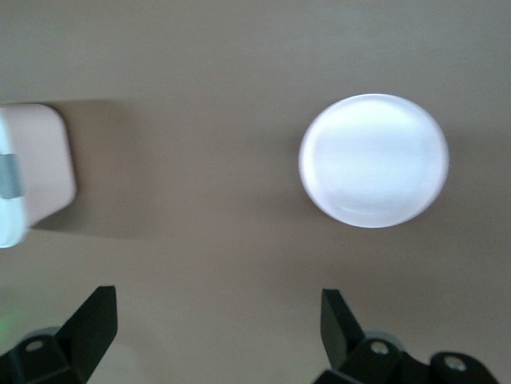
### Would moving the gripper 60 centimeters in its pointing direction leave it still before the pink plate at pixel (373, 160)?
No.

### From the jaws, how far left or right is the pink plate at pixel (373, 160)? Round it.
About 0.19 meters to the right.

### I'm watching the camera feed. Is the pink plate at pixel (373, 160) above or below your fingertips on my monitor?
In the 2D image, the pink plate at pixel (373, 160) is above the fingertips.

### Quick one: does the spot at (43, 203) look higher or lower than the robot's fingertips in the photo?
The spot at (43, 203) is higher in the photo.

